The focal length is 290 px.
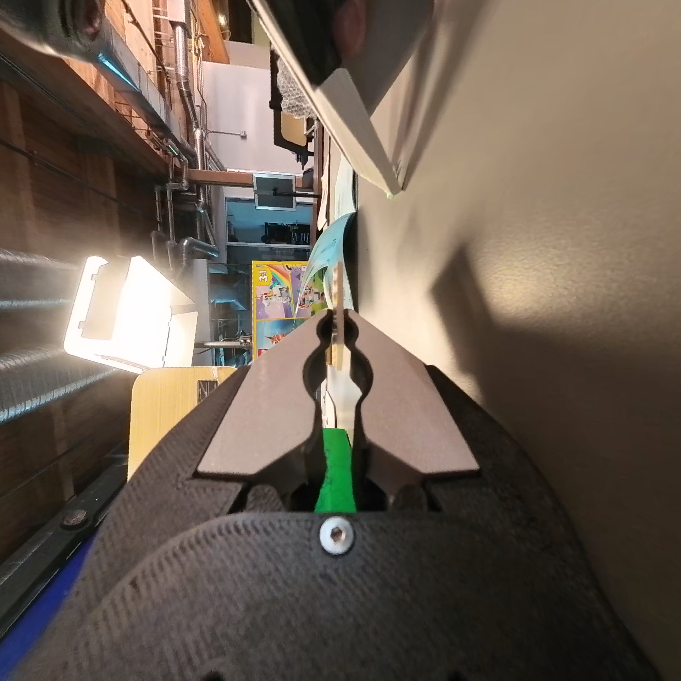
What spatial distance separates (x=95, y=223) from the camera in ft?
11.691

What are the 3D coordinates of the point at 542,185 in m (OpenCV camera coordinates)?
(0.048, -0.037, 0.069)

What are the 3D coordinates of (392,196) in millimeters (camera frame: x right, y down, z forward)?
(32, -90, 179)

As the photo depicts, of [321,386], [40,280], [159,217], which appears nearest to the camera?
[321,386]

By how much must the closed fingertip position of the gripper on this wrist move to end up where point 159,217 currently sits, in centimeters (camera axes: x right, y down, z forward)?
(-292.6, -196.5, 446.4)

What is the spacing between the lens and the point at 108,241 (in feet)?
11.965

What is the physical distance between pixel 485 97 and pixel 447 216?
3.6 centimetres

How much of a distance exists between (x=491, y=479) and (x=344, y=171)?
1.259 feet

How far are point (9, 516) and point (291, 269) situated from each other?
3695 mm

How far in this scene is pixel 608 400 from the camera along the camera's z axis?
0.054 m

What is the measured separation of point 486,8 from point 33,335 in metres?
3.719

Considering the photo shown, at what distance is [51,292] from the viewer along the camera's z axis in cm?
237.0

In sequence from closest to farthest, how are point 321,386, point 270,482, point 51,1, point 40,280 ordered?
point 270,482 < point 51,1 < point 321,386 < point 40,280

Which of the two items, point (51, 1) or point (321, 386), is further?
point (321, 386)

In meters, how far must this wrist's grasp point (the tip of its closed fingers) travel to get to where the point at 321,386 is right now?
0.634

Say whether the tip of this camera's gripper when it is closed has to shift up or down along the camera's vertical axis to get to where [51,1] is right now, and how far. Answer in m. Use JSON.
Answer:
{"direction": "up", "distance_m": 0.111}

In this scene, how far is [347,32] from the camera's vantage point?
0.113m

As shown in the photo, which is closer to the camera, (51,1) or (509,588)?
(509,588)

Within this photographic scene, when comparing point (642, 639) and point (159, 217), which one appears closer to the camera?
point (642, 639)

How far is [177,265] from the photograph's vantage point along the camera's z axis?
469.8 cm

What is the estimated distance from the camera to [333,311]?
0.137 meters

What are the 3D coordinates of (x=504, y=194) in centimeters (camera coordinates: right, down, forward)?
(4.7, -4.1, 8.1)

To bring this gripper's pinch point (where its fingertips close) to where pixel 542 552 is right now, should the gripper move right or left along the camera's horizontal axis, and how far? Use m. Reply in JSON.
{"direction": "right", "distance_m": 0.036}

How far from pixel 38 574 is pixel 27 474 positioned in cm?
217.4

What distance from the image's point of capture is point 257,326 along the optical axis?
51.7 cm

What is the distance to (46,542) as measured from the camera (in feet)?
4.196

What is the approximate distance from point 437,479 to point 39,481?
4019mm
